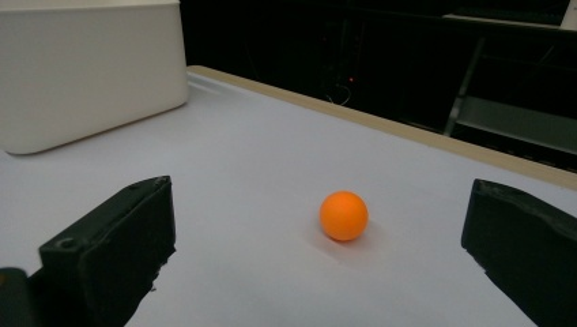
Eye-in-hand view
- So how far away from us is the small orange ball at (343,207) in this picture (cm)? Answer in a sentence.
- The distance between the lens and the small orange ball at (343,207) is 22.6cm.
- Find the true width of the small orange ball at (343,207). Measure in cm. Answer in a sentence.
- For the small orange ball at (343,207), the width is 3.7cm.
